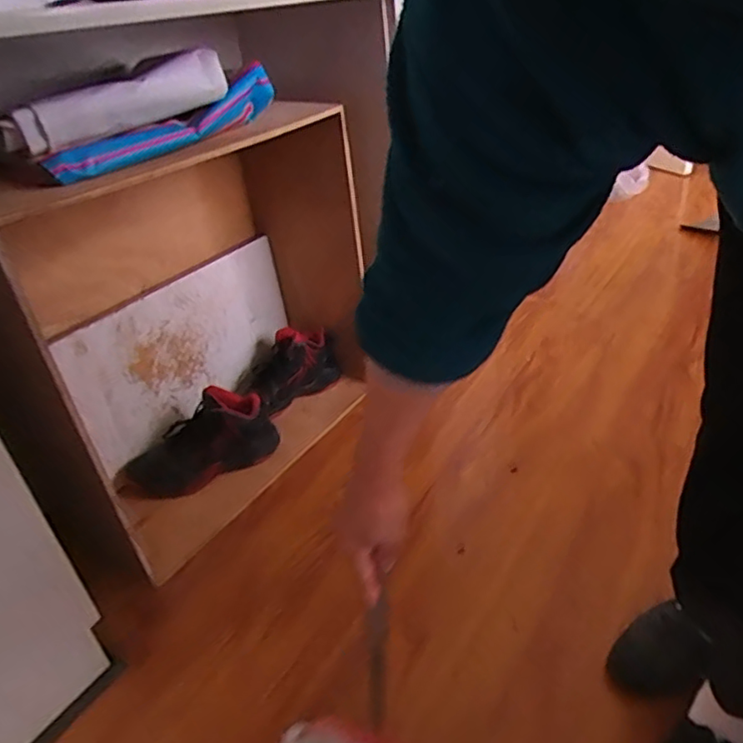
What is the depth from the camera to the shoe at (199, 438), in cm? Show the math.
Opposite edges: (116, 485), (266, 411)
Actual size parallel to the image plane: about 31.2 cm
Size in the image = sqrt((266 - 116)^2 + (485 - 411)^2) = 167 px
Focal length: about 590 px
Depth = focal length * actual size / size in the image = 590 * 31.2 / 167 = 110.2 cm
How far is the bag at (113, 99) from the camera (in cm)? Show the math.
Opposite edges: (18, 138), (223, 69)
Actual size parallel to the image plane: about 27.6 cm
Size in the image = sqrt((223 - 18)^2 + (138 - 69)^2) = 216 px
Depth = focal length * actual size / size in the image = 590 * 27.6 / 216 = 75.4 cm
